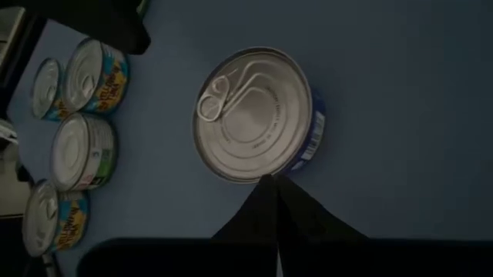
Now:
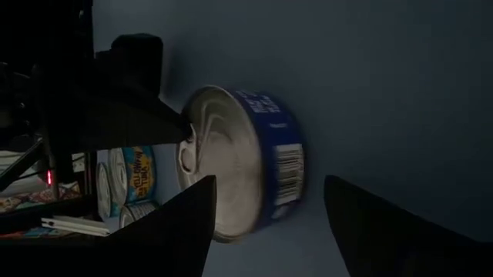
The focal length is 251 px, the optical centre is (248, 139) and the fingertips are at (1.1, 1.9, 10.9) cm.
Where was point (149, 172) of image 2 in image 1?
[119, 91]
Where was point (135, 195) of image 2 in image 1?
[94, 107]
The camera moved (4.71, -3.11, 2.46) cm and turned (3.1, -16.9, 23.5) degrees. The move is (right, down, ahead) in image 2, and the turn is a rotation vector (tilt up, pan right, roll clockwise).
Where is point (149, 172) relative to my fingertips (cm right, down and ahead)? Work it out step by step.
In image 1: (119, 91)
Lens distortion: small
With the camera's turn undone = (119, 91) rotated by (-3.1, 16.9, -23.5) degrees = (196, 144)
Disparity in x = 196 - 149 = 47 px
Pixels from centre = 196 - 248 = -52 px
Depth = (focal length * move right - pixels from centre * move ahead) / disparity = (251 * 4.71 - (-52) * 2.46) / 47 = (1182.21 - (-127.92)) / 47 = 1310.13 / 47 = 27.9 cm
Right of the camera = (x - centre x) * depth / focal length = (149 - 248) * 27.9 / 251 = -11.0 cm
Down from the camera = (y - centre y) * depth / focal length = (172 - 139) * 27.9 / 251 = 3.7 cm
From the fingertips = (right, down, depth) - fingertips = (-11.0, 3.7, 27.9) - (1.1, 1.9, 10.9) = (-12.1, 1.8, 17.0) cm
Is that point where the fingertips would close? no
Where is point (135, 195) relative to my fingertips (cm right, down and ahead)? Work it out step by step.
In image 1: (94, 107)
Lens distortion: small
With the camera's turn undone = (94, 107) rotated by (-3.1, 16.9, -23.5) degrees = (183, 166)
Disparity in x = 183 - 135 = 48 px
Pixels from centre = 183 - 248 = -65 px
Depth = (focal length * move right - pixels from centre * move ahead) / disparity = (251 * 4.71 - (-65) * 2.46) / 48 = (1182.21 - (-159.9)) / 48 = 1342.11 / 48 = 28.0 cm
Right of the camera ~ -12.7 cm
Down from the camera ~ 6.3 cm
From the fingertips = (right, down, depth) - fingertips = (-12.7, 6.3, 28.0) - (1.1, 1.9, 10.9) = (-13.8, 4.4, 17.1) cm
Is that point where the fingertips would close? no
